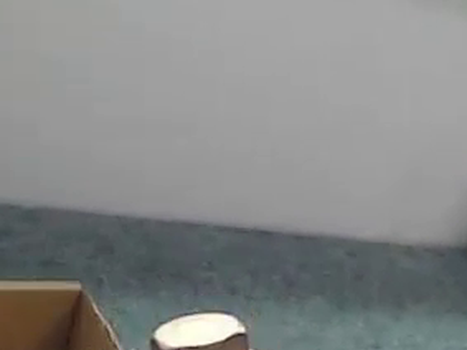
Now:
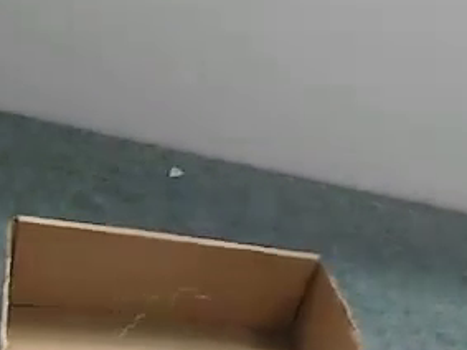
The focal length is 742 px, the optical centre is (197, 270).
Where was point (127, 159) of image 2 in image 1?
out of view
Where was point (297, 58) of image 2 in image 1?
[42, 93]
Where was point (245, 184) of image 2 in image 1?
[7, 223]
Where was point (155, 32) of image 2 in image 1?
out of view
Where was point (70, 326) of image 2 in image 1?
out of view
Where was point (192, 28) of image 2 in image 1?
out of view
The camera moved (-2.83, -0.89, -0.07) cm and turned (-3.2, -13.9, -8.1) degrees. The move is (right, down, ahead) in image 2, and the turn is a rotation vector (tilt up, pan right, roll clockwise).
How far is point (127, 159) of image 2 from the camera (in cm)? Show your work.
Same point in image 1: out of view, so can't triangulate
Depth ~ 47.7 cm
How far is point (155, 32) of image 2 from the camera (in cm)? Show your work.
Same point in image 1: out of view, so can't triangulate
Depth ~ 46.3 cm
